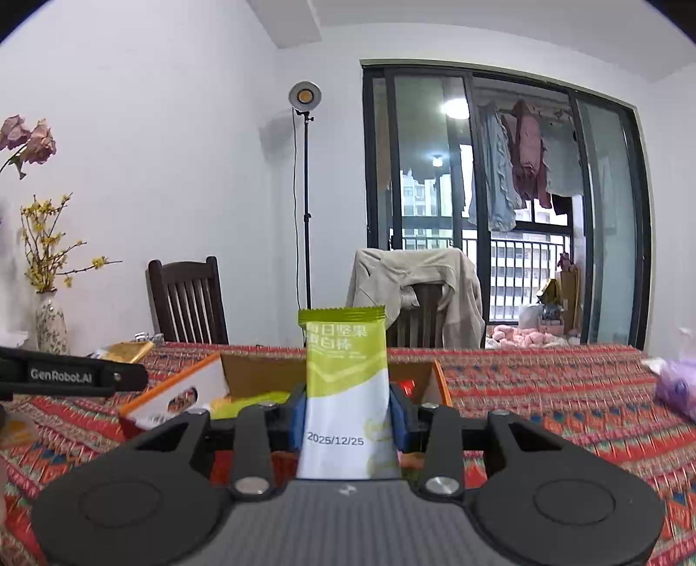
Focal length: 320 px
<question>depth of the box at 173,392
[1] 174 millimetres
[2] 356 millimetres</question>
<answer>2</answer>
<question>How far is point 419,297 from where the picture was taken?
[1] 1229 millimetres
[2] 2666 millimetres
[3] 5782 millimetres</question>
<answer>1</answer>
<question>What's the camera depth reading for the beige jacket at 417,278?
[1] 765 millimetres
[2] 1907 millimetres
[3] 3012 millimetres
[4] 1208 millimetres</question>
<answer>4</answer>
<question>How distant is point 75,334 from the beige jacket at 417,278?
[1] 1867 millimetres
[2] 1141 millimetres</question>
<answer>2</answer>
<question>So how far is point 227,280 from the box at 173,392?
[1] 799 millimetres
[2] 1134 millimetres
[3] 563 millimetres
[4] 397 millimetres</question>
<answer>2</answer>
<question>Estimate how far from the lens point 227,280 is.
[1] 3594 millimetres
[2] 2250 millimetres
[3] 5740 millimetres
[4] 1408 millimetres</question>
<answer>4</answer>
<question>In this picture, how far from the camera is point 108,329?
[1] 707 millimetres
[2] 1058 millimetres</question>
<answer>1</answer>
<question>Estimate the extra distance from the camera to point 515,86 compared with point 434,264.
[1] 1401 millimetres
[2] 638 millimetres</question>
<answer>2</answer>
